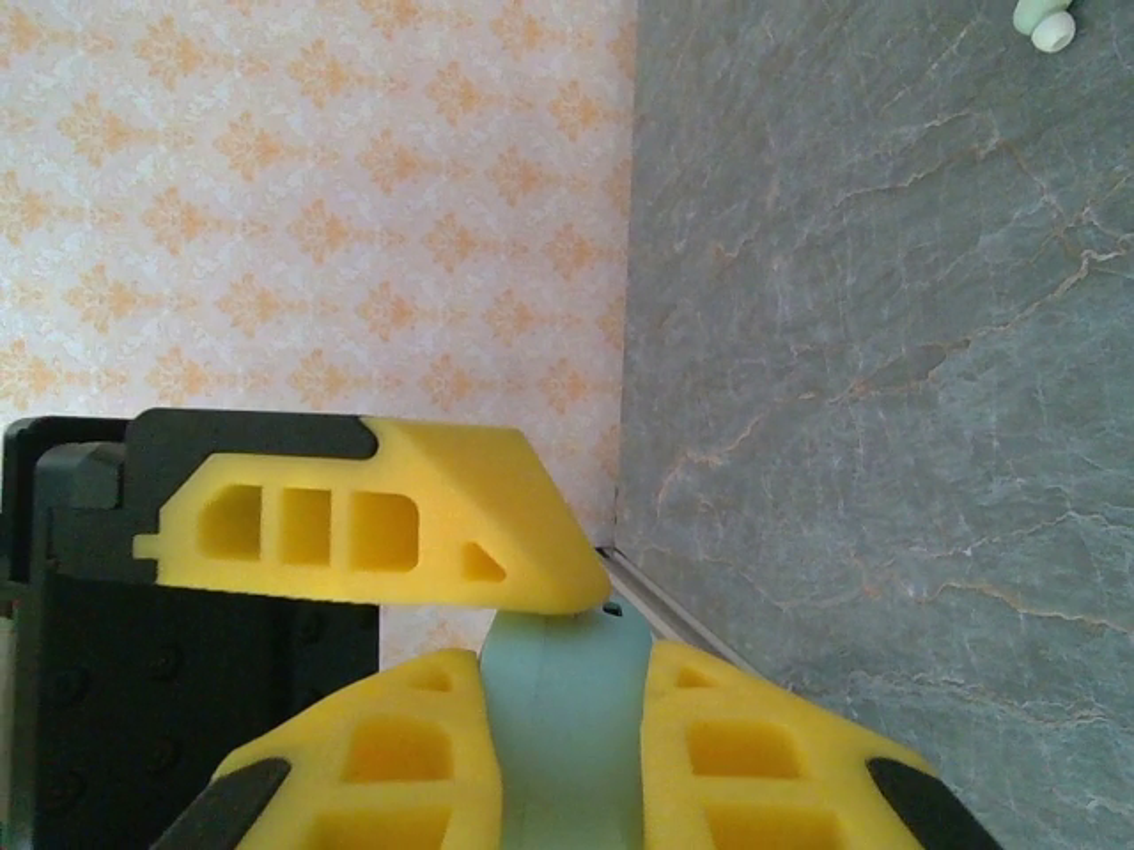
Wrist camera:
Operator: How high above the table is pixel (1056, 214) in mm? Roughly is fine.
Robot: Its height is 0 millimeters.
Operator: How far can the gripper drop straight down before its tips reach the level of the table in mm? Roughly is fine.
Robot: The drop is 215 millimeters.
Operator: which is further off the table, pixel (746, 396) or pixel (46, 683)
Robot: It's pixel (46, 683).
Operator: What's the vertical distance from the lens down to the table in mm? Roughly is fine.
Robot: It's 242 millimeters up.
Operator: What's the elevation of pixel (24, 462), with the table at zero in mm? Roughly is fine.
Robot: It's 296 millimeters up.
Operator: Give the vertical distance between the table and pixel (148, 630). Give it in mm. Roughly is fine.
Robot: Its height is 278 millimeters.
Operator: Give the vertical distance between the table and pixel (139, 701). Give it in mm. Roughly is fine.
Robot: It's 278 millimeters up.
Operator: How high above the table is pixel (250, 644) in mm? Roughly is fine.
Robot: Its height is 263 millimeters.
